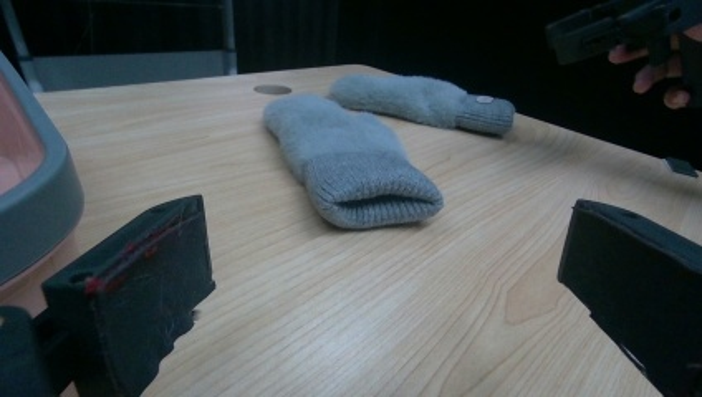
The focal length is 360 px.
- longest extent of the grey mitten located at column 423, row 100: 21.0 centimetres
- viewer distance to the grey mitten located at column 423, row 100: 41.5 centimetres
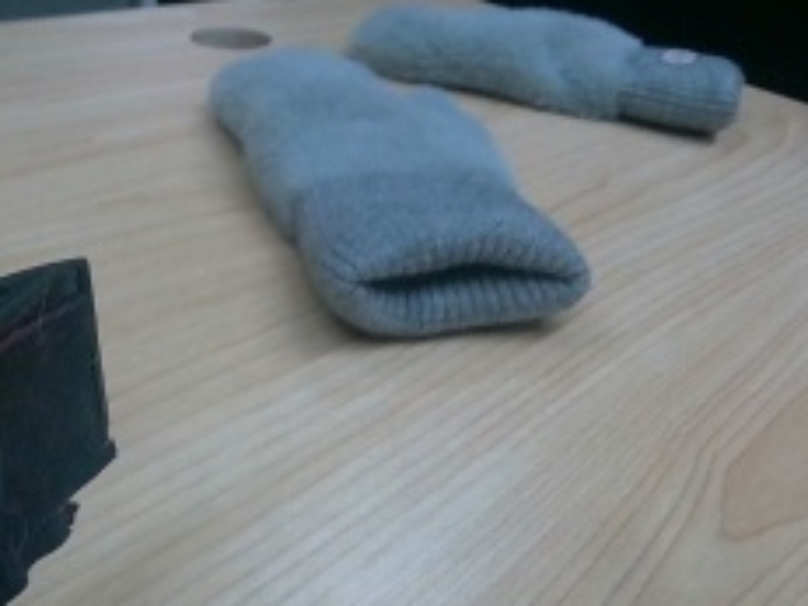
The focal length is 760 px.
- viewer distance to the grey mitten located at column 554, row 61: 41.4 centimetres
